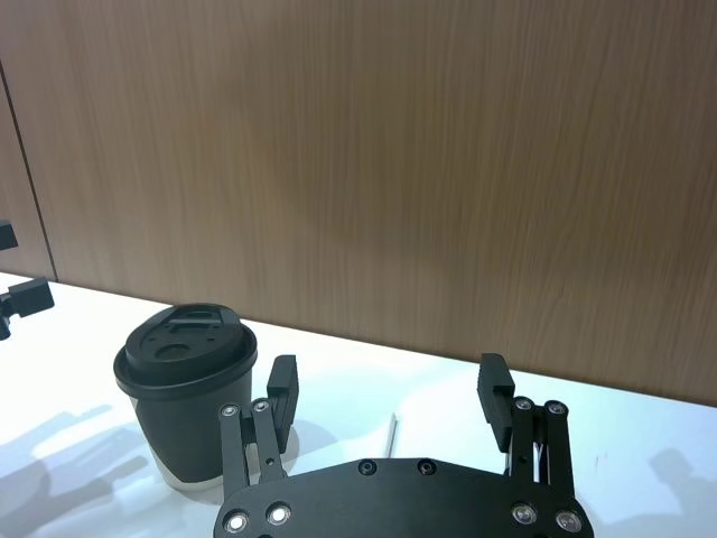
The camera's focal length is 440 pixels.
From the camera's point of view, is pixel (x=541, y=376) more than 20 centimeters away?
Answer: yes
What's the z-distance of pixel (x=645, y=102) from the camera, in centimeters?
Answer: 32.0 centimeters
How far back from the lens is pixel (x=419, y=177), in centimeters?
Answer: 39.8 centimeters
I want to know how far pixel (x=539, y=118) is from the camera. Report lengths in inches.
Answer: 13.7 inches
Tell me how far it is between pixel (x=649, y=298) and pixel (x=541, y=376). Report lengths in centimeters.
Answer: 11.9 centimeters
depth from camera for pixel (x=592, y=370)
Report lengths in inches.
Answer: 16.3 inches
